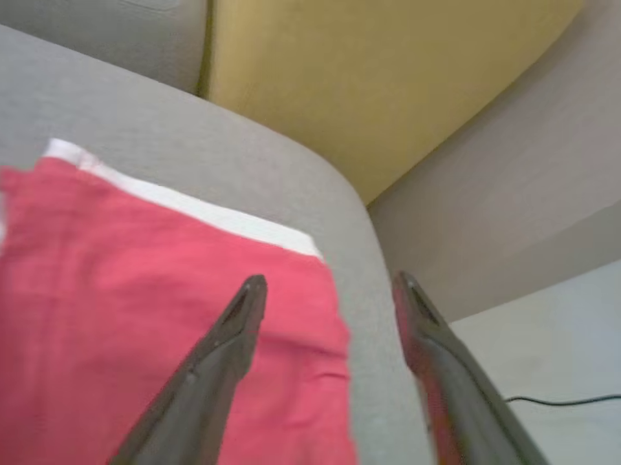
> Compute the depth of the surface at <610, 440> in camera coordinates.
42.4 cm, roughly.
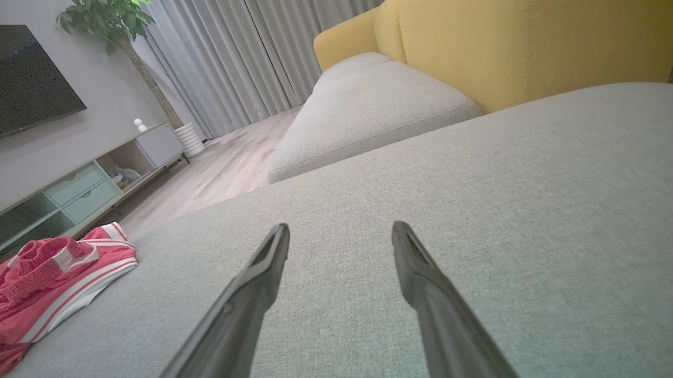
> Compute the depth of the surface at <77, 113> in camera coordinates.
217.8 cm, roughly.
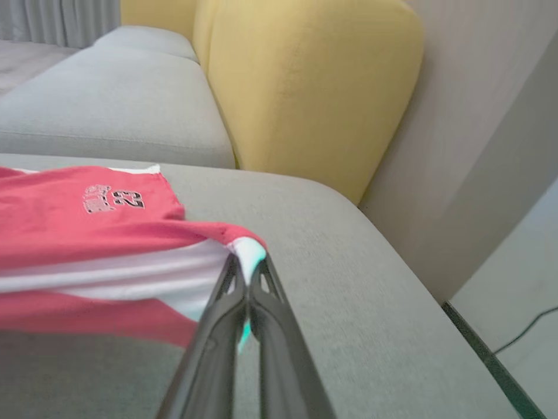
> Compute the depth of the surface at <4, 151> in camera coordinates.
50.4 cm, roughly.
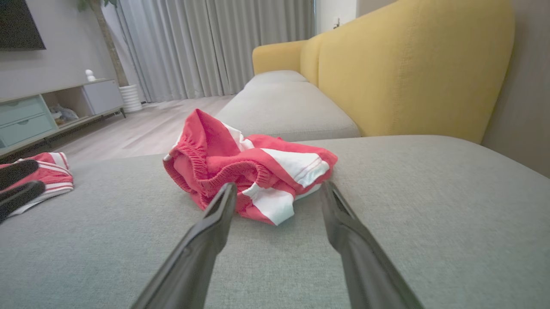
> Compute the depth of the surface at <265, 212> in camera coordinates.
21.7 cm, roughly.
